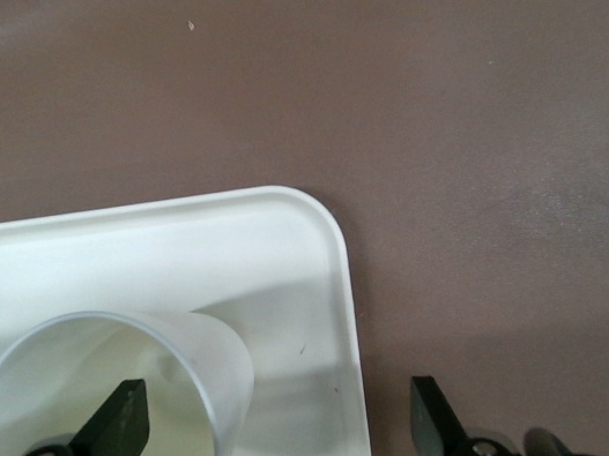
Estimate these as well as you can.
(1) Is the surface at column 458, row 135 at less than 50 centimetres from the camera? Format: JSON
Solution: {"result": true}
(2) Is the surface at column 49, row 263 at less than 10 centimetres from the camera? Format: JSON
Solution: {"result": false}
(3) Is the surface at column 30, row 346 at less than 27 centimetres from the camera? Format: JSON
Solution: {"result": true}
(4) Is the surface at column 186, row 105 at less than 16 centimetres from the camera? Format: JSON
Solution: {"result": false}
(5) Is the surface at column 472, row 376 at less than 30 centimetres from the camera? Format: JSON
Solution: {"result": true}
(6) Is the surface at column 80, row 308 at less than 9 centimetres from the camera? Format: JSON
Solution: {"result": false}
